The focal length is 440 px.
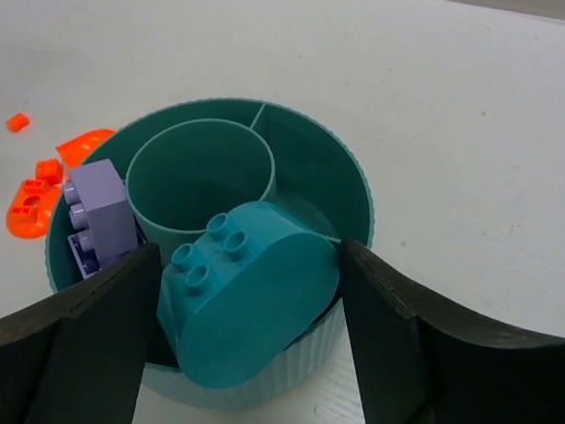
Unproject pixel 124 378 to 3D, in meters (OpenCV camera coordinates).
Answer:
(-0.040, 0.042, 0.111)

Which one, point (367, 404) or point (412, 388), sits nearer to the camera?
point (412, 388)

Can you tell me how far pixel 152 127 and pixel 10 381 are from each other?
0.630 feet

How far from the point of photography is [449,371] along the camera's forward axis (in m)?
0.06

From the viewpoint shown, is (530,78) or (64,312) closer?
(64,312)

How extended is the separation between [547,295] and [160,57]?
384 mm

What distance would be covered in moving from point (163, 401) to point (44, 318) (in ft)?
0.58

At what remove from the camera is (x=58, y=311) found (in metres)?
0.09

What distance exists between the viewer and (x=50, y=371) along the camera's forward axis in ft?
0.24

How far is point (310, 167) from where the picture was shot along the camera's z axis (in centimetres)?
24.5

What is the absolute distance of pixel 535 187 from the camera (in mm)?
320

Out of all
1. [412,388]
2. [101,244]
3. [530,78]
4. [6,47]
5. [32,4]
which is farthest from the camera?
[32,4]

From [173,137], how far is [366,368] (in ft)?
0.43

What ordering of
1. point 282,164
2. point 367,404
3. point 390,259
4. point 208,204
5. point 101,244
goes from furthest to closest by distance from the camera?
point 390,259, point 282,164, point 208,204, point 101,244, point 367,404

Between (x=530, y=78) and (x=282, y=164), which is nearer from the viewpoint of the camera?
(x=282, y=164)

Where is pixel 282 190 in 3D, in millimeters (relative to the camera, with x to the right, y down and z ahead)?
(0, -13, 266)

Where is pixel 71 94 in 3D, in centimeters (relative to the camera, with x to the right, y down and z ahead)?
(-19.9, -11.0, 39.8)

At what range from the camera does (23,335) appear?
7.1 cm

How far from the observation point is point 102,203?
180 millimetres

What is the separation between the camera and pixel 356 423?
232 millimetres

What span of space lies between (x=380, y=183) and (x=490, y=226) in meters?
0.08

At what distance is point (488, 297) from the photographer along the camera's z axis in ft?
0.89

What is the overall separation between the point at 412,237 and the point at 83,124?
0.29 meters
